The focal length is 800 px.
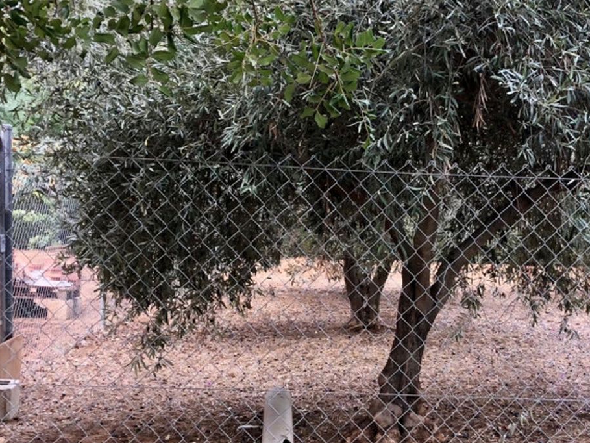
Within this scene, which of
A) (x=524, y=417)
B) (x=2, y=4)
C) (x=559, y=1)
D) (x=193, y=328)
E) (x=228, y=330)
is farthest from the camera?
(x=228, y=330)

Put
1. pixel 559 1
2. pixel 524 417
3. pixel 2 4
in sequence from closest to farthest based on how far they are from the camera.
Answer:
pixel 2 4
pixel 559 1
pixel 524 417

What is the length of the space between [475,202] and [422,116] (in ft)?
3.04

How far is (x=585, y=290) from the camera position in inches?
207

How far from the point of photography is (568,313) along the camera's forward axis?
529 centimetres

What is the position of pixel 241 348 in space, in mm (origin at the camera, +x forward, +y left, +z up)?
(9559, 612, -1502)

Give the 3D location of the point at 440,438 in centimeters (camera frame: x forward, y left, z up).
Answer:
(583, -108, -161)

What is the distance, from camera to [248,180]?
185 inches

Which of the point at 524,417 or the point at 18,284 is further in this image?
the point at 18,284

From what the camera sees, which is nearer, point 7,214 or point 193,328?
point 193,328

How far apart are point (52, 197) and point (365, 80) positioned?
289 centimetres

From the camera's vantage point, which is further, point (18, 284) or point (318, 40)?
point (18, 284)

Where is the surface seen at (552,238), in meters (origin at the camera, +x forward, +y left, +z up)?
(5.15, -1.69, -0.11)

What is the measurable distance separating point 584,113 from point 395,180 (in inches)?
47.3

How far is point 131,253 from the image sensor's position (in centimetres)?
581

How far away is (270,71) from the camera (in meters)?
4.20

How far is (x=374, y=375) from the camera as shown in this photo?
25.4 ft

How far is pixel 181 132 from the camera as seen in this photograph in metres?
5.15

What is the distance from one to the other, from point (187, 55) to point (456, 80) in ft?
5.73

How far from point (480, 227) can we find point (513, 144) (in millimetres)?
714

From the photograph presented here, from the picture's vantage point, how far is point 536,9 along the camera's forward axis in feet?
13.3

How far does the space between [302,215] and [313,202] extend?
21 centimetres

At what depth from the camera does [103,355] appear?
30.2 feet
